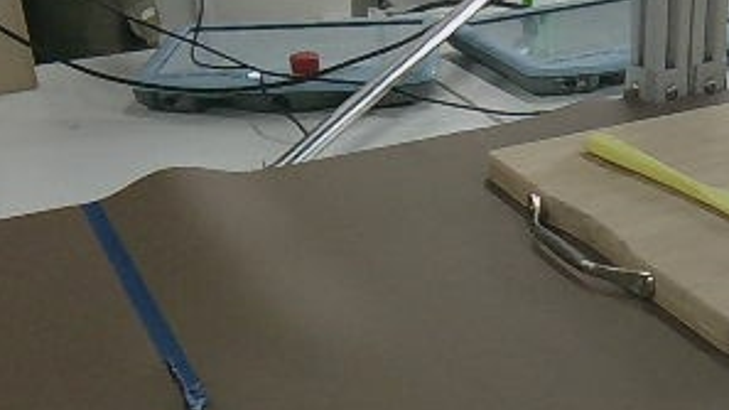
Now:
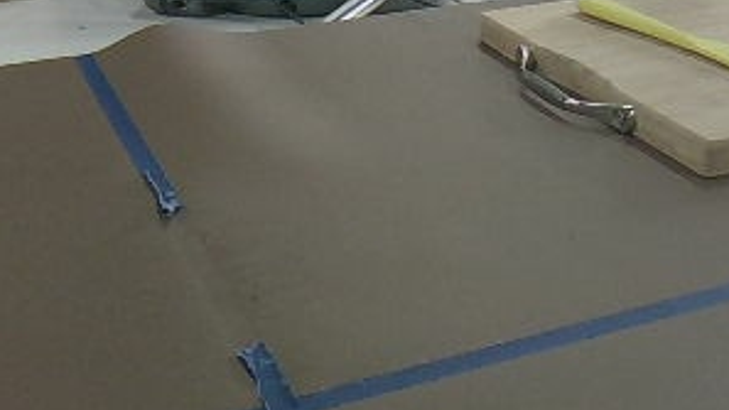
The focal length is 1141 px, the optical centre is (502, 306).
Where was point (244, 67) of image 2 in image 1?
[255, 217]
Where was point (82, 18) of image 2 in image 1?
[74, 115]
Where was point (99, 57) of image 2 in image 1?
[108, 207]
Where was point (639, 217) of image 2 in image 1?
[669, 408]
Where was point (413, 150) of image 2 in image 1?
[435, 324]
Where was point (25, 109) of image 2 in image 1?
[38, 276]
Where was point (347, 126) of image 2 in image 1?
[366, 294]
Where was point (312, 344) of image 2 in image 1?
out of view
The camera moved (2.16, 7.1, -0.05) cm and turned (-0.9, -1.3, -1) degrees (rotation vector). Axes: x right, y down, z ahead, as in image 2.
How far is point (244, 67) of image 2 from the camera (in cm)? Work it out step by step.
Match in image 1: (255, 217)
Lens distortion: small
Corrected for the turn = (255, 217) rotated by (0.9, 1.3, 1) degrees = (283, 195)
Shift in y = 195 - 67 = 128 px
Pixels from centre = 195 - 306 = -111 px
Depth = (focal length * move down - pixels from centre * move ahead) / shift = (1141 * 7.1 - (-111) * (-0.05)) / 128 = (8101.1 - 5.55) / 128 = 8095.55 / 128 = 63.2 cm
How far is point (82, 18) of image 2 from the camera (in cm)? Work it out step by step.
Match in image 1: (74, 115)
Lens distortion: small
Corrected for the turn = (74, 115) rotated by (0.9, 1.3, 1) degrees = (106, 91)
Shift in y = 91 - 18 = 73 px
Pixels from centre = 91 - 306 = -215 px
Depth = (focal length * move down - pixels from centre * move ahead) / shift = (1141 * 7.1 - (-215) * (-0.05)) / 73 = (8101.1 - 10.75) / 73 = 8090.35 / 73 = 110.8 cm
